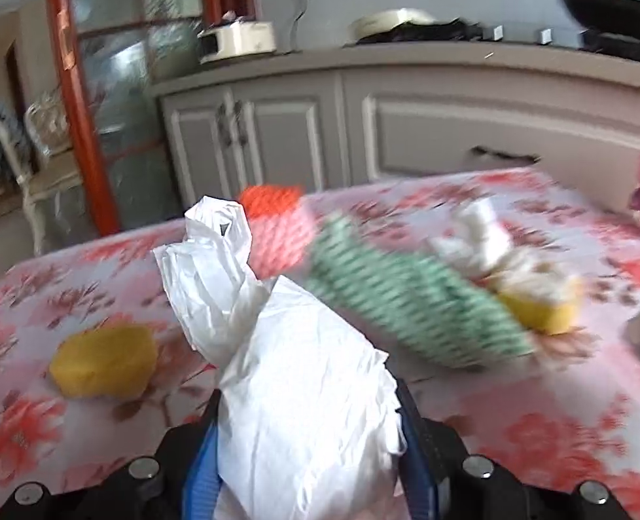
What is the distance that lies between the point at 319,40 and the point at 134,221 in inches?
40.39

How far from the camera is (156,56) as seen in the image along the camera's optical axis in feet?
4.61

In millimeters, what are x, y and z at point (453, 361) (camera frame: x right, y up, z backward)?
(74, -55, -209)

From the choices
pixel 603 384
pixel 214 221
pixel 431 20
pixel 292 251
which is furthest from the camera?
pixel 431 20

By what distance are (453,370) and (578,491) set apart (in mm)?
164

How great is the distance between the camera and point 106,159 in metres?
1.35

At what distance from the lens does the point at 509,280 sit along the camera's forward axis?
0.25 m

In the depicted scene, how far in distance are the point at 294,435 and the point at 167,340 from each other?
8.60 inches

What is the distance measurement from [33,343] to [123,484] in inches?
12.31

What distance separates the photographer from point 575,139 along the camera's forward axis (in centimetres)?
58.7

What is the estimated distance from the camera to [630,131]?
0.51 m

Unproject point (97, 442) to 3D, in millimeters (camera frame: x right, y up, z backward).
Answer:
(-133, -106, -195)

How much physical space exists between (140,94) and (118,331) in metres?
1.48

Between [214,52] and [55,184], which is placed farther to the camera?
[55,184]

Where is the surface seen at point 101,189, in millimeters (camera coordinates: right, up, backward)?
(-780, 266, -1291)

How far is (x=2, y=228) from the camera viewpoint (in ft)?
10.06

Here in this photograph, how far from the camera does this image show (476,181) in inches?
20.37

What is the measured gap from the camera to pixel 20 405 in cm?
22.3

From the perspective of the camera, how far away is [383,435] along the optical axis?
9.2cm

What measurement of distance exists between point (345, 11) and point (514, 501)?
158.4 centimetres

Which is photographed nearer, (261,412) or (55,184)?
(261,412)

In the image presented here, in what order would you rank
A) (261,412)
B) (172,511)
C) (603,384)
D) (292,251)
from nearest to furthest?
(172,511)
(261,412)
(603,384)
(292,251)

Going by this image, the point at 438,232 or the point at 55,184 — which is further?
the point at 55,184
